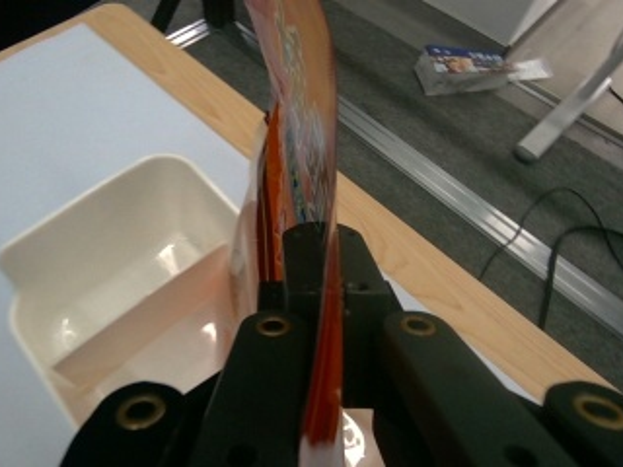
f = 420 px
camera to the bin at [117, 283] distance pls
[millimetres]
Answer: 307
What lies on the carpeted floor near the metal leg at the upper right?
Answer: A package with blue, white and orange colouring lies on the floor next to the metal leg.
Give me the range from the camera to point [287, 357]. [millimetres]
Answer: 64
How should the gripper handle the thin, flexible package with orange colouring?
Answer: It should grip the package gently yet securely, so that the wrapping is neither crushed nor torn.
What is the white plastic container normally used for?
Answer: It is normally used for holding or sorting small items.
